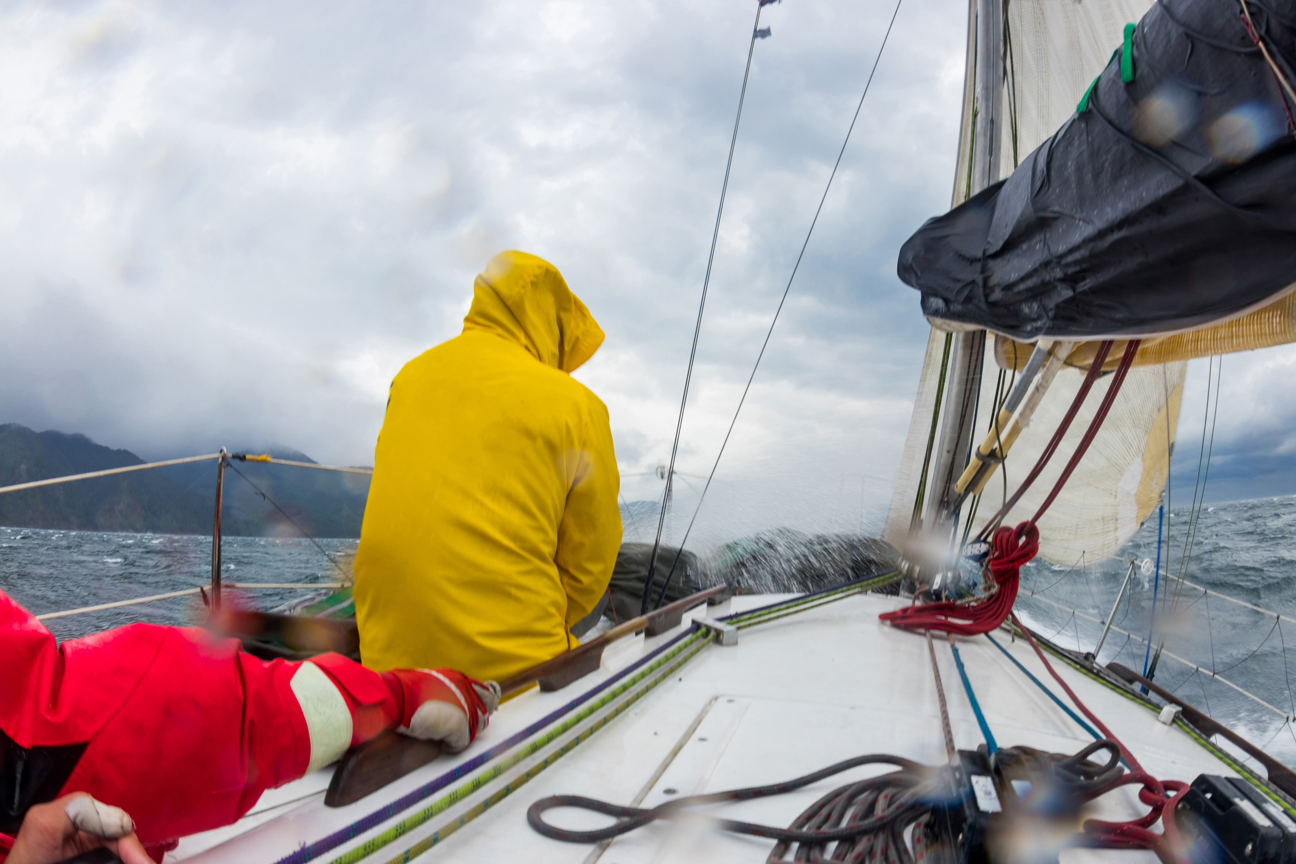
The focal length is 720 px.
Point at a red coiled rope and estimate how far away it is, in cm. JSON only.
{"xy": [1024, 534], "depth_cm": 217.6}
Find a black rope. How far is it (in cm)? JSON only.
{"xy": [799, 832], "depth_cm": 109.0}
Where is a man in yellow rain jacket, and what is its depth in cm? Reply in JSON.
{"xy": [491, 488], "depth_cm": 145.0}
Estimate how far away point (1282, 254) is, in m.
1.304
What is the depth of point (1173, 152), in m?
1.372
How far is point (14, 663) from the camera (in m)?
0.803
